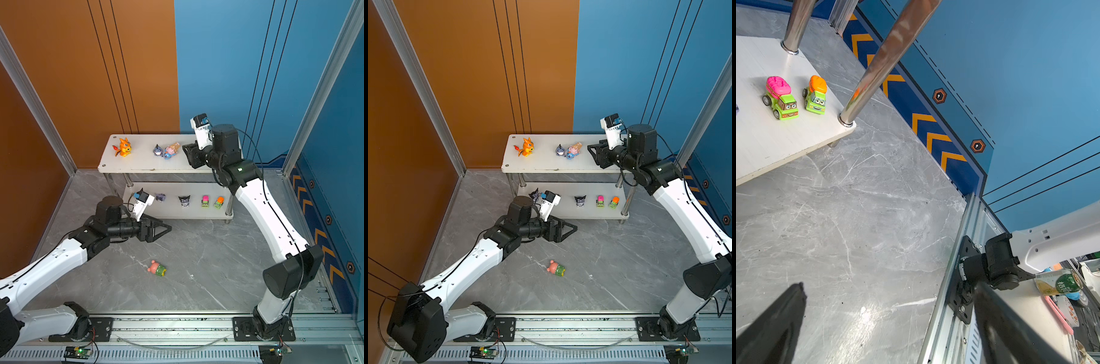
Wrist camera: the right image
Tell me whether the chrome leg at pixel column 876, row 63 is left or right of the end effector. Looks like left.
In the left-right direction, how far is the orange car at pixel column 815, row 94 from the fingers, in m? Maybe 0.110 metres left.
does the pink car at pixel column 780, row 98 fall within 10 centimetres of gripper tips nope
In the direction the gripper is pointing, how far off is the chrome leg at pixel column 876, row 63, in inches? 10.6 inches from the fingertips.
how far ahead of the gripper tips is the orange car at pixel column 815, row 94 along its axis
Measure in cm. Estimated 27.8 centimetres.
